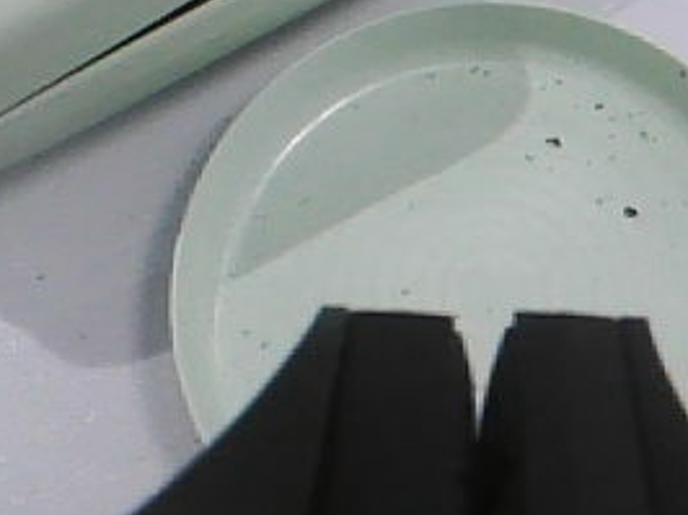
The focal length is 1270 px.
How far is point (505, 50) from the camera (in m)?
0.410
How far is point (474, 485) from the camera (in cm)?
9.0
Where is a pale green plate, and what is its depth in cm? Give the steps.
Location: (469, 161)
Opposite edges: (486, 379), (525, 8)
Apparent size = sqrt((525 - 486)^2 + (379 - 8)^2) = 373 px
Physical size: about 11.8 cm
Depth = focal length * physical size / apparent size = 1270 * 11.8 / 373 = 40.2 cm
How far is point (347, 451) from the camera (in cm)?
9.1
